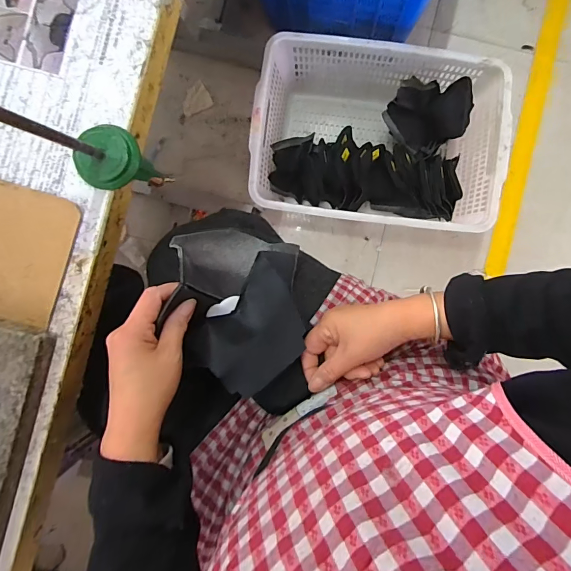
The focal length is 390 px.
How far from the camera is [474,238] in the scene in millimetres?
1063

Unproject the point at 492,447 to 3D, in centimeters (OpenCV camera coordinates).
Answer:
(11.1, 8.5, 20.5)

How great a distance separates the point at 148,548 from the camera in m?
0.346

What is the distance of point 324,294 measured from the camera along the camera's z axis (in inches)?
18.66

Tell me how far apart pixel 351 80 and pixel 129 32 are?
0.772 metres

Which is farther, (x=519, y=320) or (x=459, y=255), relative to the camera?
(x=459, y=255)

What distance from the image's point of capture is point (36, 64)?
1.284 feet

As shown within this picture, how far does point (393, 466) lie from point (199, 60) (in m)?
1.221

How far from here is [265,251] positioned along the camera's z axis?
454mm

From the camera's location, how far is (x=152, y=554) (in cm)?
34.8

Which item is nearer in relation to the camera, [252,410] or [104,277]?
[104,277]

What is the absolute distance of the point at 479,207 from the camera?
2.859ft

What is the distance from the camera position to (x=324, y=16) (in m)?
0.900

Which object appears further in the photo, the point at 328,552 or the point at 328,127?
the point at 328,127

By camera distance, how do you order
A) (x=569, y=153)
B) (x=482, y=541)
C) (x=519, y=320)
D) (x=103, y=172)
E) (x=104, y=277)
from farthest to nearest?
(x=569, y=153)
(x=104, y=277)
(x=103, y=172)
(x=519, y=320)
(x=482, y=541)

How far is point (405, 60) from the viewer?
34.55 inches

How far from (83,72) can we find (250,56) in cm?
94.5

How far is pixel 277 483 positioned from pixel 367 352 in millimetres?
166

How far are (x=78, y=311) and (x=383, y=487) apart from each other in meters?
0.329

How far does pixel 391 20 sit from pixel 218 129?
55.2 cm

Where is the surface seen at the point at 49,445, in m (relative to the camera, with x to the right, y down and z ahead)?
(-0.232, 0.156, 0.434)

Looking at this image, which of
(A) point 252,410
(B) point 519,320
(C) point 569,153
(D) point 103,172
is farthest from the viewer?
(C) point 569,153

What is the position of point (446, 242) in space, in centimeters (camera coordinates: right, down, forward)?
(47.7, -13.0, 108.0)
